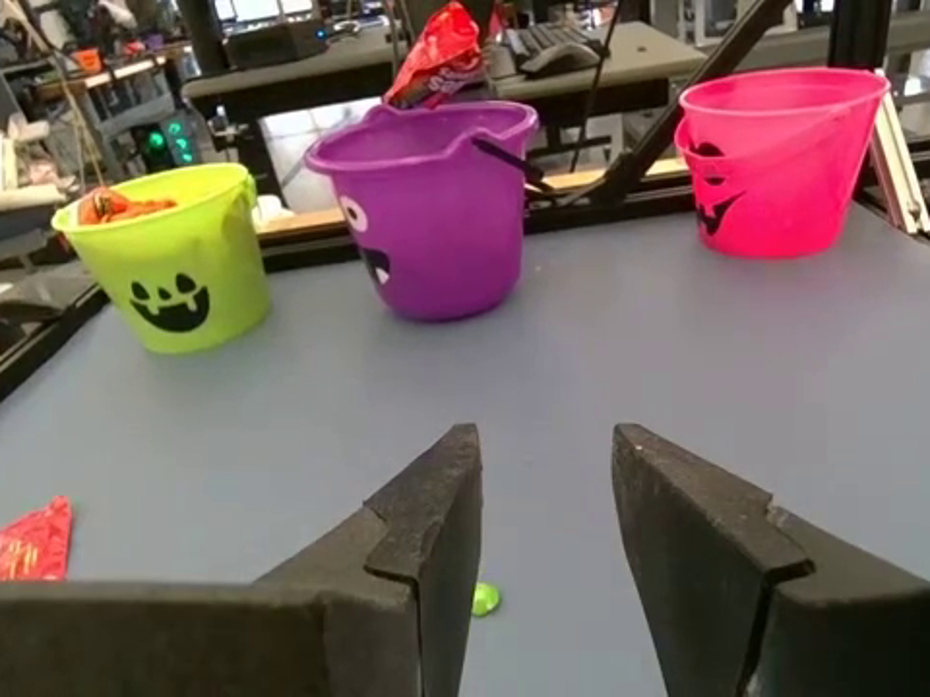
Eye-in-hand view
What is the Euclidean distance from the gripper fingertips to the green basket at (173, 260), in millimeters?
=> 433 mm
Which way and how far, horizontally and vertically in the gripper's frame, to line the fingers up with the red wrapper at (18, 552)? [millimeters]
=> Left 256 mm / down 152 mm
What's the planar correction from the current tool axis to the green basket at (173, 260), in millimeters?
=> Left 244 mm / down 36 mm
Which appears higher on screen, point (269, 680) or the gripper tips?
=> The gripper tips
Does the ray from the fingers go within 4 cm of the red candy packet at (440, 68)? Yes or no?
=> No
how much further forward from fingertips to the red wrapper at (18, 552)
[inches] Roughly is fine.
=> 7 in
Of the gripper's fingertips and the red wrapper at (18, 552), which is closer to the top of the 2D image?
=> The gripper's fingertips
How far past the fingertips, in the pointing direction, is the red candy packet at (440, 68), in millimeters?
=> 330 mm
